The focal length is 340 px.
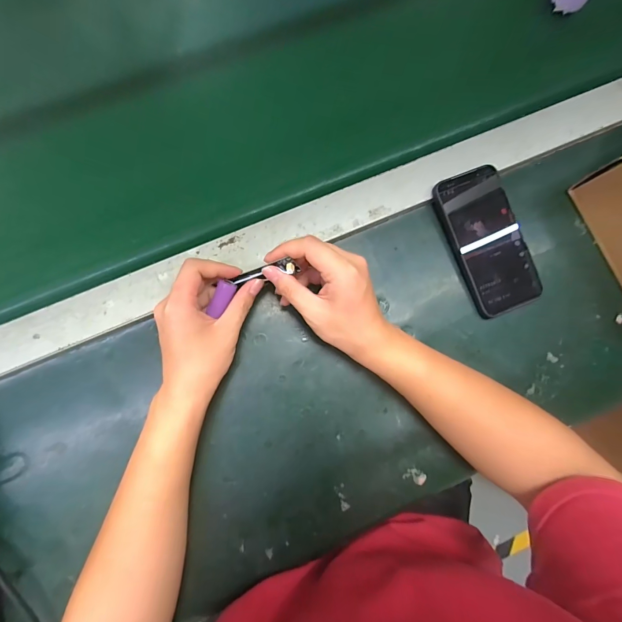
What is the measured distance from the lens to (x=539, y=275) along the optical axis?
0.386 metres

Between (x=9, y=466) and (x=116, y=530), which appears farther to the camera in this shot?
(x=9, y=466)

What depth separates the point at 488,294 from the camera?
1.252ft

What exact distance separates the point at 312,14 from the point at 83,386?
0.515 meters

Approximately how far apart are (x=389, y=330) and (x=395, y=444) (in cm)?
13.7

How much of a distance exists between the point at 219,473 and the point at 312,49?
52.1cm

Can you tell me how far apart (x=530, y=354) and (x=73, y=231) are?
533 millimetres

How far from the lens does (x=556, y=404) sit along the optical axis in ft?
1.255

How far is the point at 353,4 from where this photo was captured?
0.423m

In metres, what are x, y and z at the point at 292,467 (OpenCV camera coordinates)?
(-0.020, 0.167, 0.364)

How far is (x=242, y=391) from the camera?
369mm

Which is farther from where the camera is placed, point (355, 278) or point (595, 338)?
point (595, 338)

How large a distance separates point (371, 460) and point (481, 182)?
331 mm

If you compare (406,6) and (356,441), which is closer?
(356,441)

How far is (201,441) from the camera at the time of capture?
0.362 metres

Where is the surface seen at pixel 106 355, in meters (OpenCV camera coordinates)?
(-0.217, 0.047, 0.362)

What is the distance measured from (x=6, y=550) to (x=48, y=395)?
15.5cm

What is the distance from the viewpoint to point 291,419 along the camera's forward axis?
1.208ft

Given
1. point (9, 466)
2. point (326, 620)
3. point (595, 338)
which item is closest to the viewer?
point (326, 620)

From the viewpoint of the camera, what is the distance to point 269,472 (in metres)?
0.362

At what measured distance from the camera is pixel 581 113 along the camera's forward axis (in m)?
0.403

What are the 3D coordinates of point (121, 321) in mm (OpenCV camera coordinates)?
(-202, 11, 364)

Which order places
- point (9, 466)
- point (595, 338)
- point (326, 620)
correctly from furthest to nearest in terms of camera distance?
point (595, 338)
point (9, 466)
point (326, 620)
